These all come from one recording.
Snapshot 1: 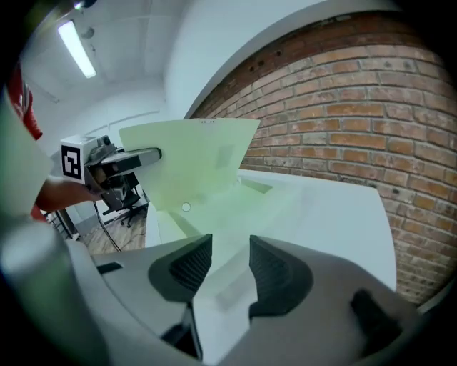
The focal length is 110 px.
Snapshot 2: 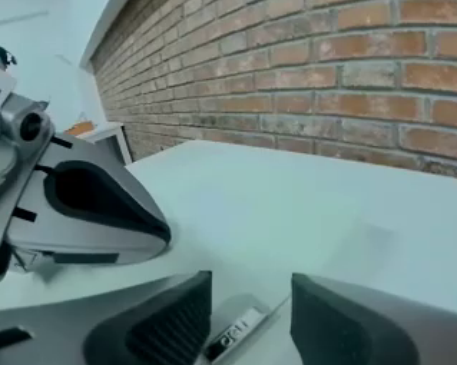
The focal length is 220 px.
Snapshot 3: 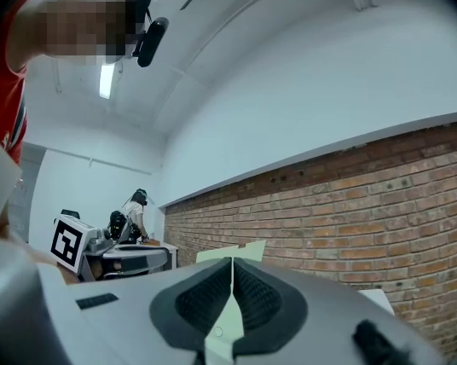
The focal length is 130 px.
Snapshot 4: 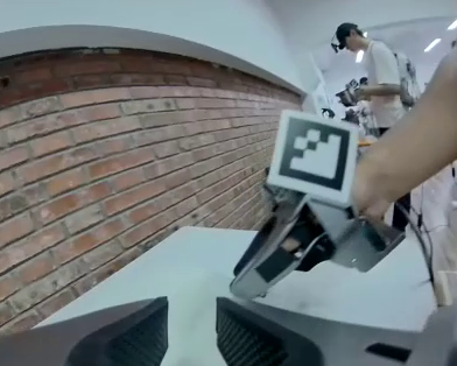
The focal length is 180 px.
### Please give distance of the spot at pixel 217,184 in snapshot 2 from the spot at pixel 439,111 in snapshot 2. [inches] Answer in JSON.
{"value_in": 17.4}

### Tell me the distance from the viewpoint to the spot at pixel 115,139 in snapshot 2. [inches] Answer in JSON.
{"value_in": 74.3}

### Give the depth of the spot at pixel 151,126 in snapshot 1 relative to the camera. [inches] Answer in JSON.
{"value_in": 5.7}

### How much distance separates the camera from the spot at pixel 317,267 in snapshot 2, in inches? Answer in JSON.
{"value_in": 7.6}

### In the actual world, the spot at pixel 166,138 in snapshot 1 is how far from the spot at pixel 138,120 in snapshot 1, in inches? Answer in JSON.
{"value_in": 121.5}

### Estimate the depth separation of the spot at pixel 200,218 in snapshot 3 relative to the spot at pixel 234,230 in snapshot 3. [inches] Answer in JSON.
{"value_in": 16.6}

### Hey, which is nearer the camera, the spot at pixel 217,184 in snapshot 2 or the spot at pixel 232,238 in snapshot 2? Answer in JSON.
{"value": "spot at pixel 232,238 in snapshot 2"}

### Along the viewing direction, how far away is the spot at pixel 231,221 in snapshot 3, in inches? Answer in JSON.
{"value_in": 42.1}

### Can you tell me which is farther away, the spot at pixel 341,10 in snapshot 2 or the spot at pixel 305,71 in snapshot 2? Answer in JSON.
{"value": "spot at pixel 305,71 in snapshot 2"}

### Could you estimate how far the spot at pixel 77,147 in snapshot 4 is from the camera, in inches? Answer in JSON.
{"value_in": 15.7}

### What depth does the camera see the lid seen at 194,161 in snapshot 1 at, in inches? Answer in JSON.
{"value_in": 9.3}

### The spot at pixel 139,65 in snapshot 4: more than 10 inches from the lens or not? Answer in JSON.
{"value": true}

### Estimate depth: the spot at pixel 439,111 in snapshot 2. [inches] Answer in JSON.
{"value_in": 10.9}

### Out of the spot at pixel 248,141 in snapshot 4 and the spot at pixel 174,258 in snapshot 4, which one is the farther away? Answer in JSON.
{"value": "spot at pixel 248,141 in snapshot 4"}

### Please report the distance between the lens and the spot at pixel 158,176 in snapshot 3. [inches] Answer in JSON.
{"value_in": 108.9}

